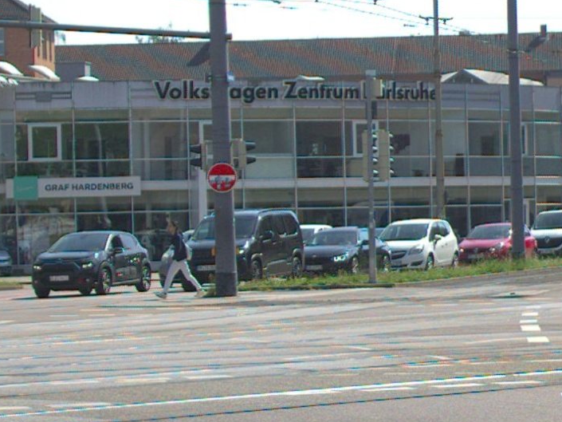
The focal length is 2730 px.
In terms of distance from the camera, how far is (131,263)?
2484 inches

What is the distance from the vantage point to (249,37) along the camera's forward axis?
56.0 metres

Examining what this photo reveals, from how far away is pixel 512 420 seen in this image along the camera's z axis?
2054 cm

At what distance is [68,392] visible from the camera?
971 inches

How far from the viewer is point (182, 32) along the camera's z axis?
56.3 m

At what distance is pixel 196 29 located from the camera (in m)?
56.4
